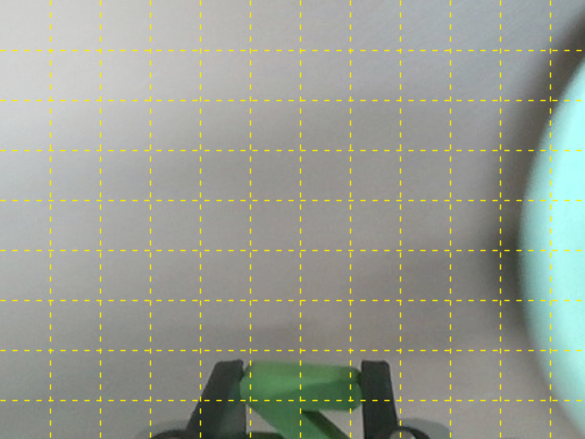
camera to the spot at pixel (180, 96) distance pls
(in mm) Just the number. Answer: 200
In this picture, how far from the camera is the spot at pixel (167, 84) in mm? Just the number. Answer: 200
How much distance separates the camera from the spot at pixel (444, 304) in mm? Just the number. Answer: 206
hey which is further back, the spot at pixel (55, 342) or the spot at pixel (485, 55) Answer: spot at pixel (55, 342)
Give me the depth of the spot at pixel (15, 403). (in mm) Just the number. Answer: 230
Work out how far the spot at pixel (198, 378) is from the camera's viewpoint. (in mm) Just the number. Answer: 222
